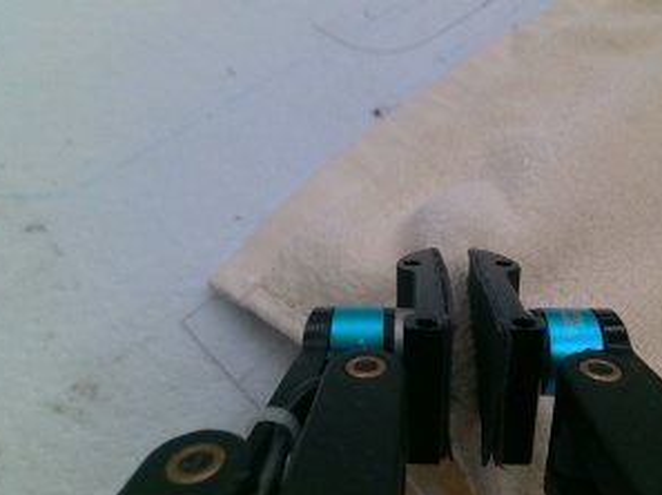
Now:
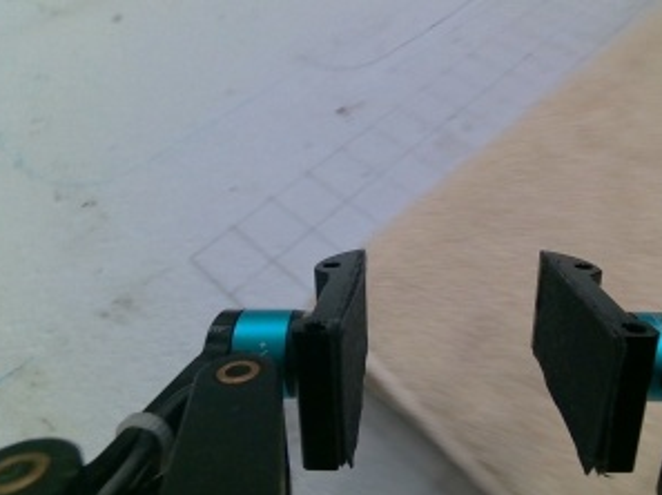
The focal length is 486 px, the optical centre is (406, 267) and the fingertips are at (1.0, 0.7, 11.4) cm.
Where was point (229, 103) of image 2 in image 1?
[231, 91]
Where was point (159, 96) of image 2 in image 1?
[135, 73]
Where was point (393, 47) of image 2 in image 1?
[437, 28]
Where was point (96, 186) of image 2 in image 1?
[46, 200]
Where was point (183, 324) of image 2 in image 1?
[172, 426]
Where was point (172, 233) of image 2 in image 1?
[155, 283]
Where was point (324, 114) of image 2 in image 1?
[352, 116]
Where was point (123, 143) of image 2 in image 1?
[84, 139]
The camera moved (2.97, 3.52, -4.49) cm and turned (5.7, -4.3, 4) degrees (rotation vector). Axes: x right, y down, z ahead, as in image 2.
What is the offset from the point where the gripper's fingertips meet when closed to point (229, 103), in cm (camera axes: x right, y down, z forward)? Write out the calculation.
In image 1: (231, 91)
Lens distortion: small
Corrected for the turn = (231, 91) rotated by (-5.7, 4.3, -4) degrees = (266, 158)
Shift in y = 158 - 103 = 55 px
Pixels from centre = 158 - 267 = -109 px
Depth = (focal length * move down - pixels from centre * move ahead) / shift = (486 * 3.52 - (-109) * (-4.49)) / 55 = (1710.72 - 489.41) / 55 = 1221.31 / 55 = 22.2 cm
Right of the camera = (x - centre x) * depth / focal length = (229 - 406) * 22.2 / 486 = -8.1 cm
Down from the camera = (y - centre y) * depth / focal length = (103 - 267) * 22.2 / 486 = -7.5 cm
From the fingertips = (right, down, depth) - fingertips = (-8.1, -7.5, 22.2) - (1.0, 0.7, 11.4) = (-9.1, -8.2, 10.8) cm
Between the fingers? no
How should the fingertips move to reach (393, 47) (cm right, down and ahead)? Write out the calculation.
In image 1: (437, 28)
Lens distortion: small
Corrected for the turn = (437, 28) rotated by (-5.7, 4.3, -4) degrees = (457, 81)
Shift in x = 457 - 393 = 64 px
Pixels from centre = 457 - 406 = 51 px
Depth = (focal length * move right - pixels from centre * move ahead) / shift = (486 * 2.97 - 51 * (-4.49)) / 64 = (1443.42 - (-228.99)) / 64 = 1672.41 / 64 = 26.1 cm
Right of the camera = (x - centre x) * depth / focal length = (393 - 406) * 26.1 / 486 = -0.7 cm
Down from the camera = (y - centre y) * depth / focal length = (47 - 267) * 26.1 / 486 = -11.8 cm
From the fingertips = (right, down, depth) - fingertips = (-0.7, -11.8, 26.1) - (1.0, 0.7, 11.4) = (-1.7, -12.5, 14.7) cm
Between the fingers? no
